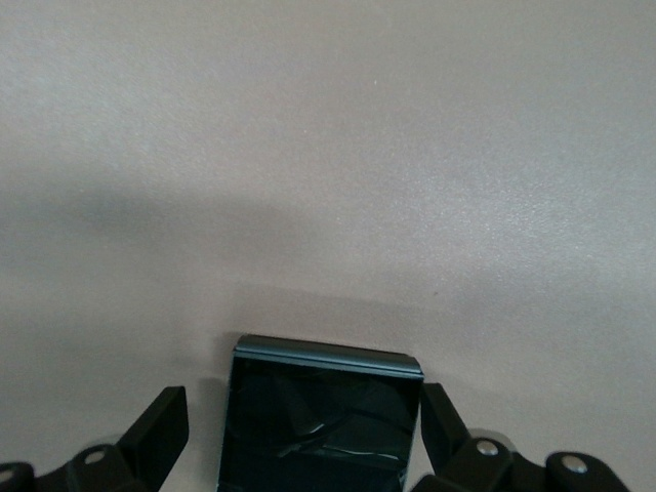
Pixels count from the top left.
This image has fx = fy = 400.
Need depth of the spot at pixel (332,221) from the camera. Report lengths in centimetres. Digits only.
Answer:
15.3
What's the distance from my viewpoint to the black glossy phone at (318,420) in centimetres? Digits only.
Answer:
14.0
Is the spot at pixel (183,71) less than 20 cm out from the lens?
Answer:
yep
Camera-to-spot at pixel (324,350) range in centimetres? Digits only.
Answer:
14.7
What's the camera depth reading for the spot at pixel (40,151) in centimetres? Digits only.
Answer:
14.8
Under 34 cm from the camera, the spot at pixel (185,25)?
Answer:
yep
